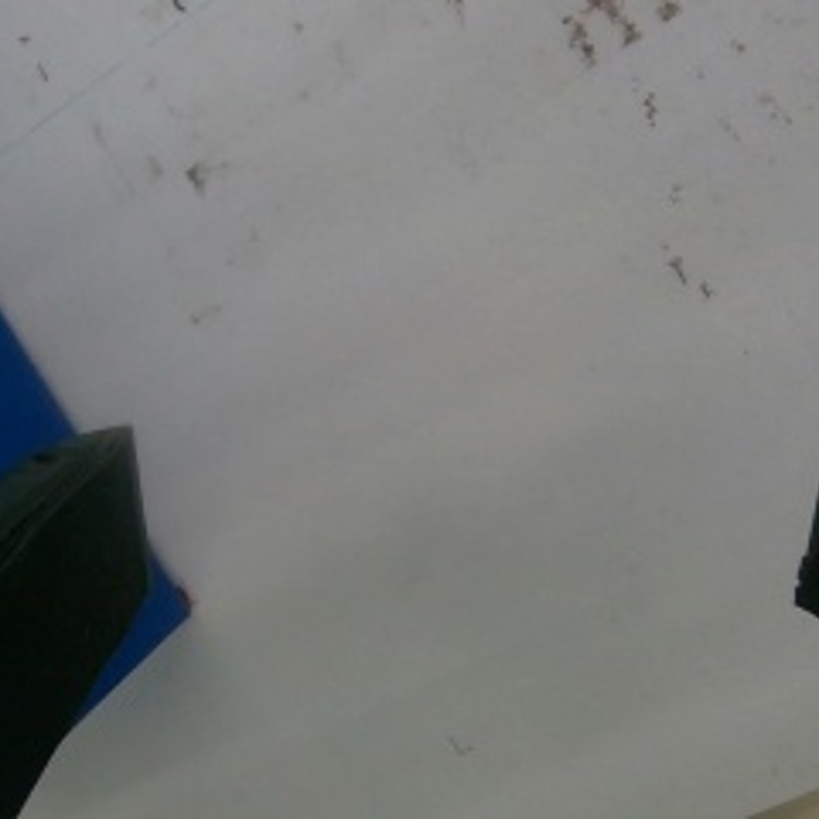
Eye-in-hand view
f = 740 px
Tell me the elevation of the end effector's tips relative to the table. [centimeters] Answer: The drop is 11.1 centimetres.
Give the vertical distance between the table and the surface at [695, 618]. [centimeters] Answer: It's 0.0 centimetres up.
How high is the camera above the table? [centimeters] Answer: It's 22.2 centimetres up.
